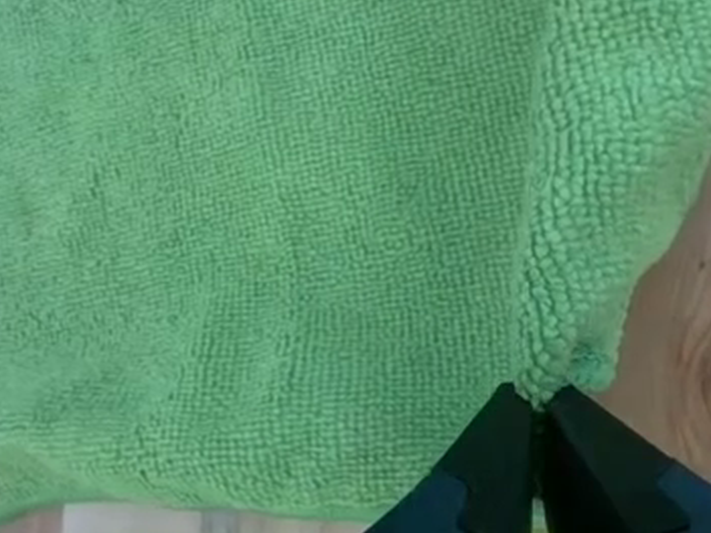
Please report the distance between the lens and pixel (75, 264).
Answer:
About 18.5 centimeters.
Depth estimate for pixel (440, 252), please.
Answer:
The depth is 14.4 centimeters.
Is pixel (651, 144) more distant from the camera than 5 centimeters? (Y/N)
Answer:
Y
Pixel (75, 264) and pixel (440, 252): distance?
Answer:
Best guess: 10.0 centimeters.
